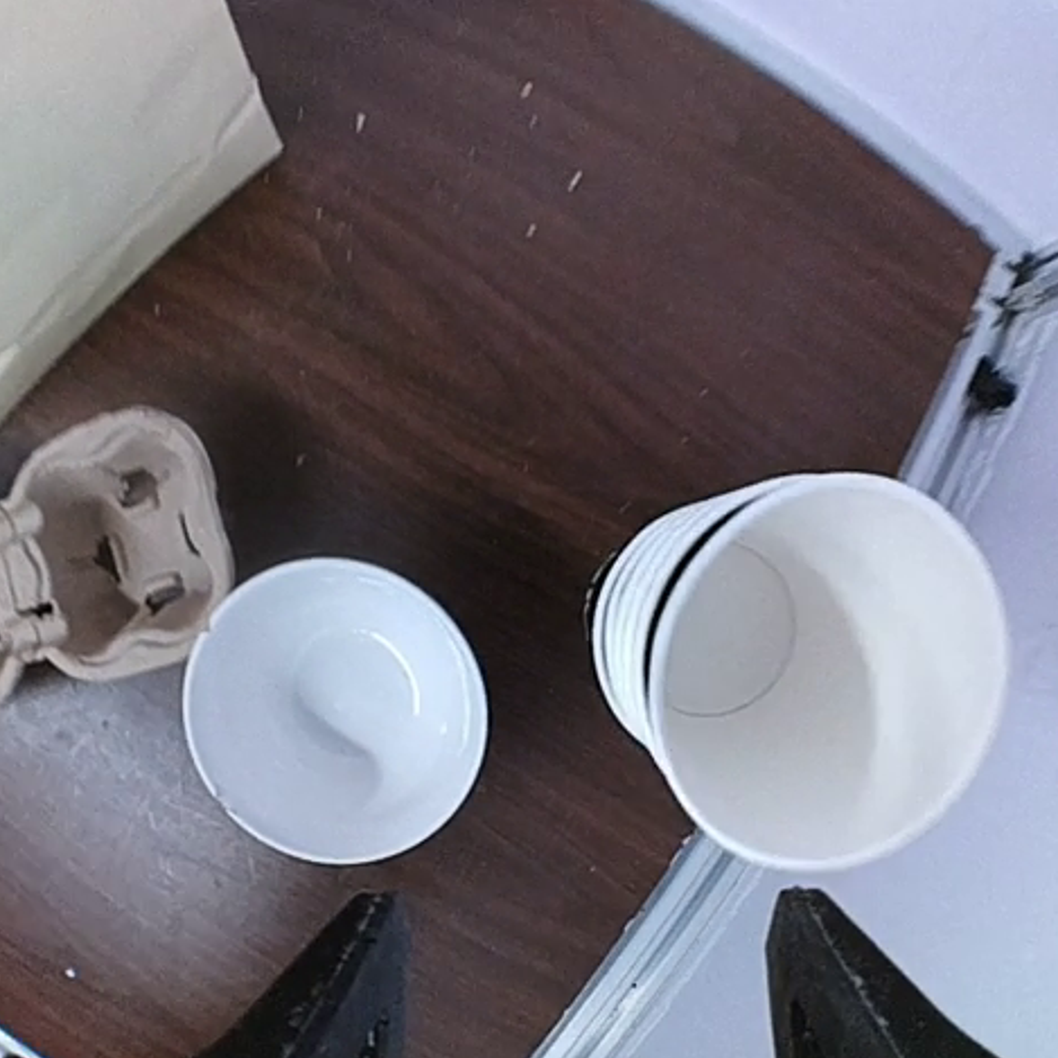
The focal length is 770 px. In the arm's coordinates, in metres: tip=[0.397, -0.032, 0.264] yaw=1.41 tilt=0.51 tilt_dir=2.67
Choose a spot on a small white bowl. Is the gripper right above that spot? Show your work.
Small white bowl: pixel (334, 707)
Where the gripper would land: (490, 689)
Gap right in the picture ~ -0.069 m
Gap up in the picture ~ -0.006 m
Picture right, in the arm's axes = (cos(yaw), sin(yaw)) = (cos(1.41), sin(1.41)) = (0.160, 0.987)
Picture up, in the arm's axes = (-sin(yaw), cos(yaw)) = (-0.987, 0.160)
Move = gap right * picture right + gap up * picture up = -0.069 * (0.160, 0.987) + (-0.006) * (-0.987, 0.160) = (-0.005, -0.069) m
New position = tip + move = (0.397, -0.032) + (-0.005, -0.069) = (0.392, -0.101) m
Distance to move = sqrt((-0.005)**2 + (-0.069)**2) = 0.069 m
Lined up (within 0.02 m)? 0.069 >= 0.02, so no
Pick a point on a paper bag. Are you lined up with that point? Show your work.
Paper bag: pixel (34, 138)
Where the gripper would land: (490, 689)
Gap right in the picture ~ -0.162 m
Gap up in the picture ~ 0.192 m
Picture right, in the arm's axes = (cos(yaw), sin(yaw)) = (cos(1.41), sin(1.41)) = (0.160, 0.987)
Picture up, in the arm's axes = (-sin(yaw), cos(yaw)) = (-0.987, 0.160)
Move = gap right * picture right + gap up * picture up = -0.162 * (0.160, 0.987) + 0.192 * (-0.987, 0.160) = (-0.215, -0.129) m
New position = tip + move = (0.397, -0.032) + (-0.215, -0.129) = (0.182, -0.161) m
Distance to move = sqrt((-0.215)**2 + (-0.129)**2) = 0.251 m
Lined up (within 0.02 m)? 0.251 >= 0.02, so no
